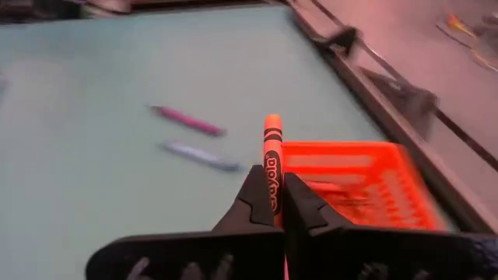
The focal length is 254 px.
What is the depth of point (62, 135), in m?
0.27
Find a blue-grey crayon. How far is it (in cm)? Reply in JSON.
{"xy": [201, 155], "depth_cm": 26.0}
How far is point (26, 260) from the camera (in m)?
0.19
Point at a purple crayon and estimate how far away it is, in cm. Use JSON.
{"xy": [187, 121], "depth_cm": 28.5}
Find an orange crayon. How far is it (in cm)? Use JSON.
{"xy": [271, 144], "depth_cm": 10.9}
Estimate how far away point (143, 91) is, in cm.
31.3
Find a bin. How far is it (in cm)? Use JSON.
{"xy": [366, 182], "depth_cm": 23.1}
